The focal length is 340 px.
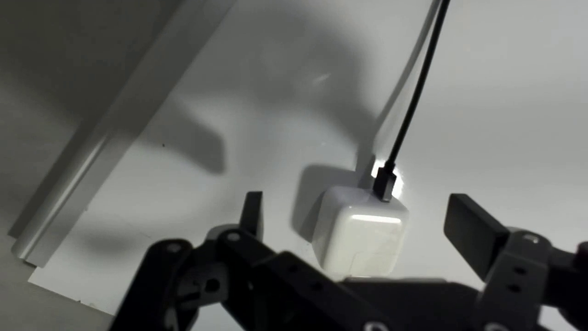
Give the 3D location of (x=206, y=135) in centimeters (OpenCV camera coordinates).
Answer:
(-4.8, -1.7, 18.1)

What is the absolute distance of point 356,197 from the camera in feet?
0.626

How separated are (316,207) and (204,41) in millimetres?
111

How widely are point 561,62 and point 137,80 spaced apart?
0.238 metres

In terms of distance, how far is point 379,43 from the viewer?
0.590 ft

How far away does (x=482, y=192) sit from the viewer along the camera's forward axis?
0.730 feet

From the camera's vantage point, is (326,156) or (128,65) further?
(326,156)

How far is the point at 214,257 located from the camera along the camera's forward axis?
11.1cm

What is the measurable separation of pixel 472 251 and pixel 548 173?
13.5cm

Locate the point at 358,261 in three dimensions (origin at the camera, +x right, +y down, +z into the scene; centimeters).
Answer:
(3.5, 5.3, 19.1)

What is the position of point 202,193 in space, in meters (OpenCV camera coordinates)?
(-0.053, 0.015, 0.192)

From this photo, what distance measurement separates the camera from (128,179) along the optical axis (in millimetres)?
181

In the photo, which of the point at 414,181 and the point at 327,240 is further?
the point at 414,181

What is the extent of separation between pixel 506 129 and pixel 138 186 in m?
0.221

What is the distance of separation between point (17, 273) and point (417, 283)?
0.218 m

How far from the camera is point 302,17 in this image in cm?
17.0

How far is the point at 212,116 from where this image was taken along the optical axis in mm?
178

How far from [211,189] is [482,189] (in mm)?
173

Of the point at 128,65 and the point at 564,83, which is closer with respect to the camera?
the point at 128,65

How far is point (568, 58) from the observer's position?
0.200 meters

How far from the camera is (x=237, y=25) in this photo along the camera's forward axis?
16.6 centimetres
